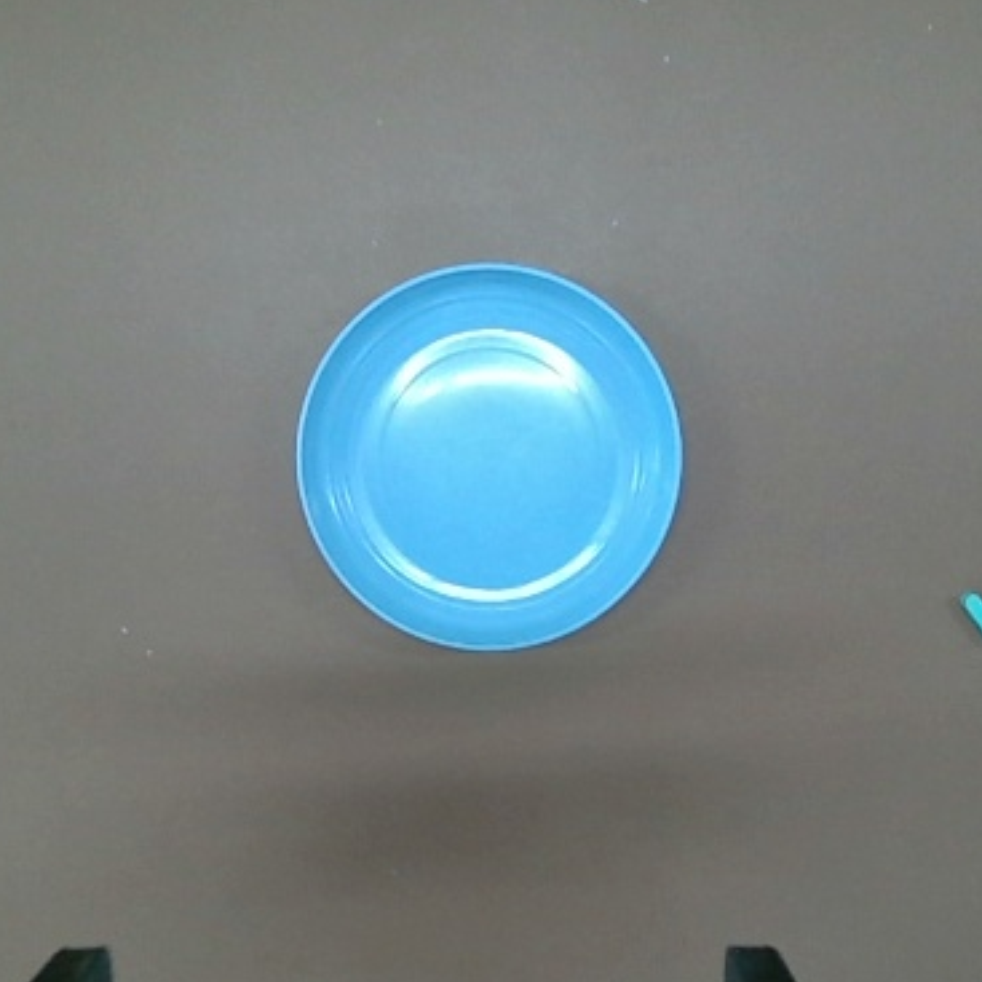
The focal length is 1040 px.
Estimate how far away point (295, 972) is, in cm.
59.7
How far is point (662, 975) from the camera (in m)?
0.595
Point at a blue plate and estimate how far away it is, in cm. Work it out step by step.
Pixel: (488, 418)
Edges: (298, 457), (680, 457)
Size in the image = 680 − 298 = 382 px
Real size ≈ 19.7 cm
Distance = focal length × real size / size in the image = 1040 × 19.7 / 382 = 53.6 cm
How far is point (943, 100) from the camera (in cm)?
52.8
